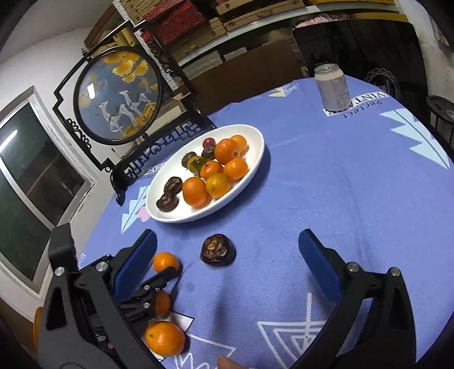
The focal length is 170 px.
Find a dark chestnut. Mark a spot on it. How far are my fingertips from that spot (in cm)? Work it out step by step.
Where the fingertips would meet: at (228, 228), depth ≈ 12.9 cm
Dark chestnut: at (167, 203), depth ≈ 29.3 cm
Ahead = object depth − fingertip depth = 29.3 − 12.9 = 16.4 cm
Right of the fingertips ≈ -10.6 cm
Down from the fingertips ≈ 0.4 cm
Total distance = √(ahead² + right² + down²) = √(16.4² + (-10.6)² + 0.4²) = 19.5 cm
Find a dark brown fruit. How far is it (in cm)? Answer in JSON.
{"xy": [174, 185], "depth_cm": 32.6}
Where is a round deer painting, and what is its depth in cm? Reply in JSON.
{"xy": [117, 94], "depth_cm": 38.8}
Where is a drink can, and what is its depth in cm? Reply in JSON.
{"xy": [330, 78], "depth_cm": 23.9}
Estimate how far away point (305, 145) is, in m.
0.265
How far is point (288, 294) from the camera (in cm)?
13.0
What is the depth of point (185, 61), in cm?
98.5
